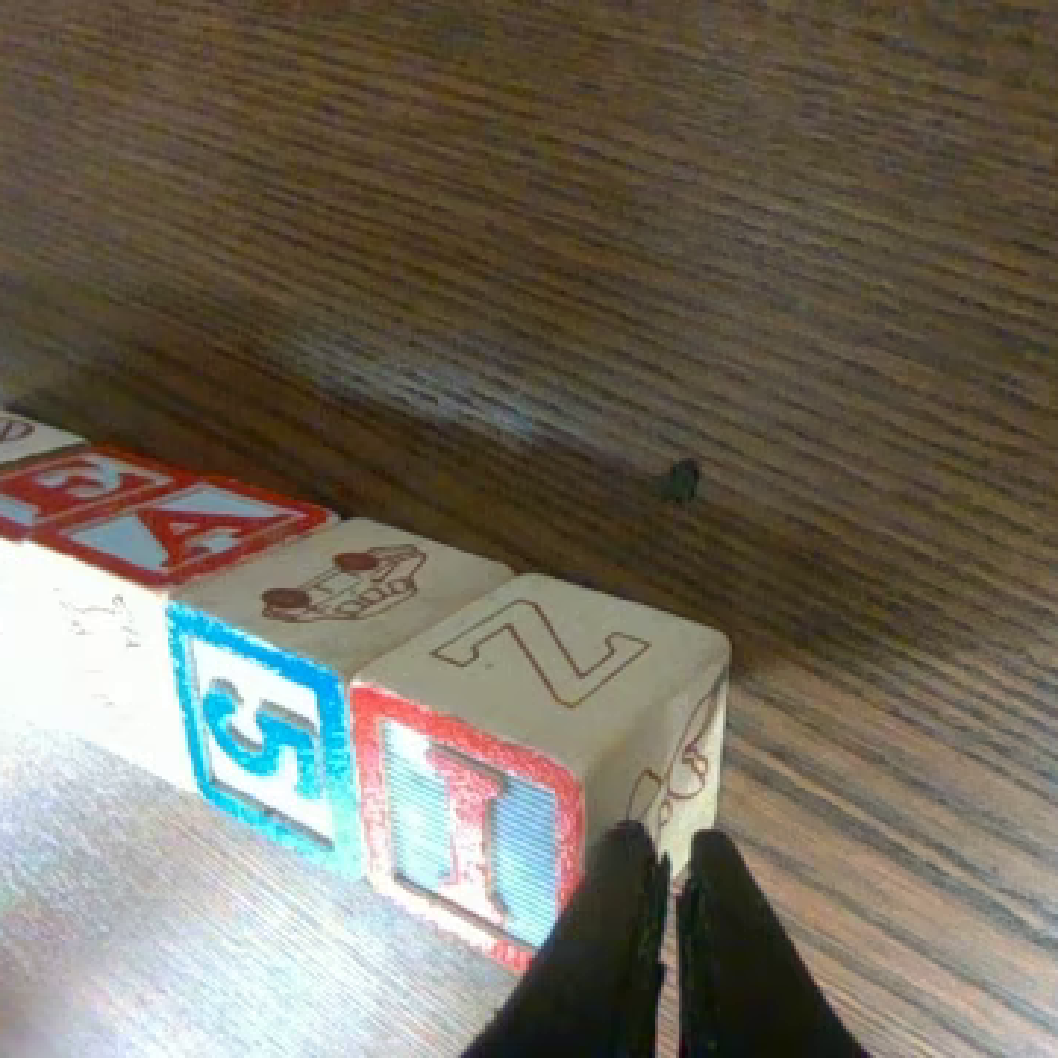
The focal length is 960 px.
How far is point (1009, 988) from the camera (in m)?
0.107
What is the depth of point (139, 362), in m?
0.149
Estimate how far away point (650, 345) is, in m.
0.102
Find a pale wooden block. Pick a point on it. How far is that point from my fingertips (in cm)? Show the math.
Where the fingertips would meet: pixel (662, 877), depth ≈ 9.5 cm
Pale wooden block: pixel (283, 627), depth ≈ 10.5 cm
Ahead = object depth − fingertip depth = 10.5 − 9.5 = 1.0 cm
Right of the fingertips ≈ -4.2 cm
Down from the fingertips ≈ -2.4 cm
Straight-line distance = √(ahead² + right² + down²) = √(1.0² + (-4.2)² + (-2.4)²) = 4.9 cm
